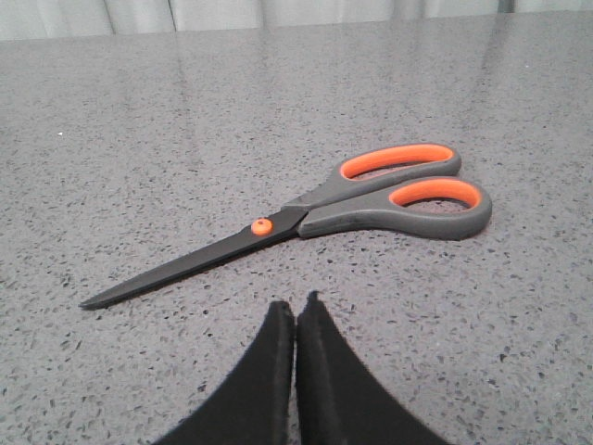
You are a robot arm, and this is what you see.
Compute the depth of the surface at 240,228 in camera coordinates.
It's about 22.3 cm away.
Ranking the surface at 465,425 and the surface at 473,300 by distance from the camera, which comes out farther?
It would be the surface at 473,300.
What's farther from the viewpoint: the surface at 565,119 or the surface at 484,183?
The surface at 565,119.
